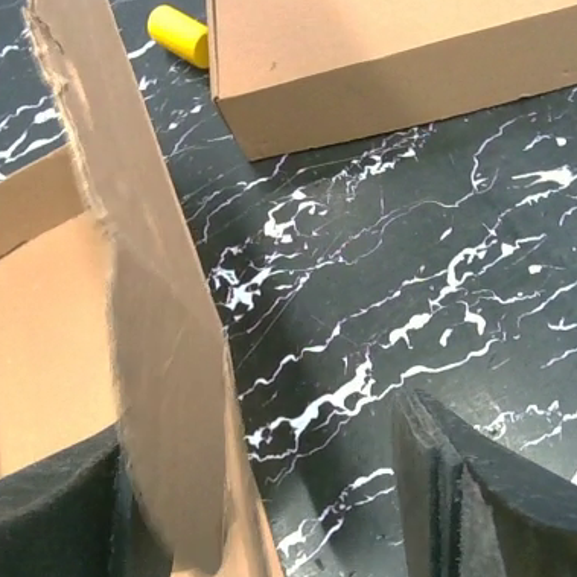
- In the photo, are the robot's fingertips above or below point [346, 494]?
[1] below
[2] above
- [2] above
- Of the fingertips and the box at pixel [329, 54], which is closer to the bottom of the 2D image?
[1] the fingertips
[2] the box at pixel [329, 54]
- [1] the fingertips
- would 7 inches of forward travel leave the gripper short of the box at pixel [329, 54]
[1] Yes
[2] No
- [1] Yes
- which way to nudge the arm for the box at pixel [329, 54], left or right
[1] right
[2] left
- [1] right
